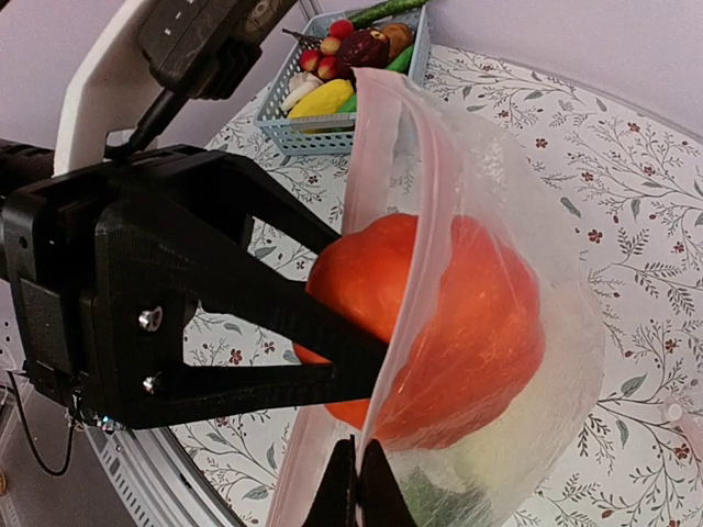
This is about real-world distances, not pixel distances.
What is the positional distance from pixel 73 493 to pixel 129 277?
0.619m

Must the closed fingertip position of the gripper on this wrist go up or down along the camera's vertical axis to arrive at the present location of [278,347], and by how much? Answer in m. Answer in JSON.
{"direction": "down", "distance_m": 0.043}

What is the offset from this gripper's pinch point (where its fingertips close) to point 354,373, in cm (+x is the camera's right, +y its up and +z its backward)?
(-0.1, 2.3, -0.2)

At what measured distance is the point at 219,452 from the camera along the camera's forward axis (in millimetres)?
367

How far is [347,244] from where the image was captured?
0.109 m

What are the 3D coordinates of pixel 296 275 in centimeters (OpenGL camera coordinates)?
(-6.7, -1.5, -43.8)

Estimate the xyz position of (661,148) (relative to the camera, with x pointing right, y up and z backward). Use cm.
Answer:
(40.2, 14.7, -35.6)

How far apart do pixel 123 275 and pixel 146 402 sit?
38 millimetres

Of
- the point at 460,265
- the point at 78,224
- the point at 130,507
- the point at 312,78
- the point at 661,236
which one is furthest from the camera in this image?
the point at 312,78

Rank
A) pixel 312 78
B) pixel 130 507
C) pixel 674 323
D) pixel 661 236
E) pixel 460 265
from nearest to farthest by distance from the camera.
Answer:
1. pixel 460 265
2. pixel 674 323
3. pixel 661 236
4. pixel 130 507
5. pixel 312 78

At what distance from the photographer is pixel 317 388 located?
96 millimetres

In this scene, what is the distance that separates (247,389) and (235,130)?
2.017ft

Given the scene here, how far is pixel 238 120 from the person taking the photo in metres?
0.627

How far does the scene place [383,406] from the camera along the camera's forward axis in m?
0.095

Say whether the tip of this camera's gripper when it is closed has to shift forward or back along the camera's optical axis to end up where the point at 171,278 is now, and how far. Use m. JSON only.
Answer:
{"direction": "back", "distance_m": 0.020}

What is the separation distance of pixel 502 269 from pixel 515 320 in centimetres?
1.4

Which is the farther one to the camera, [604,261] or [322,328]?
[604,261]

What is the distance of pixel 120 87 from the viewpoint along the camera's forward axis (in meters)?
0.087

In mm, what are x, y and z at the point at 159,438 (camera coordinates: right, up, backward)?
(-244, -223, -394)

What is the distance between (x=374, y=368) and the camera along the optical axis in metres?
0.096

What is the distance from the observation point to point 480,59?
51.6 cm

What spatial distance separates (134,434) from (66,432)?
0.607 feet

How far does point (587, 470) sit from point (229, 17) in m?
0.389

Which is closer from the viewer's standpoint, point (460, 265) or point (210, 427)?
point (460, 265)

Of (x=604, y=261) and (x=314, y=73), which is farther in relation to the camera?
(x=314, y=73)

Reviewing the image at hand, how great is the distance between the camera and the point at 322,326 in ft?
0.291

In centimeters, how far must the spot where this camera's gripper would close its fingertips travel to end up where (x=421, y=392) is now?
2.4
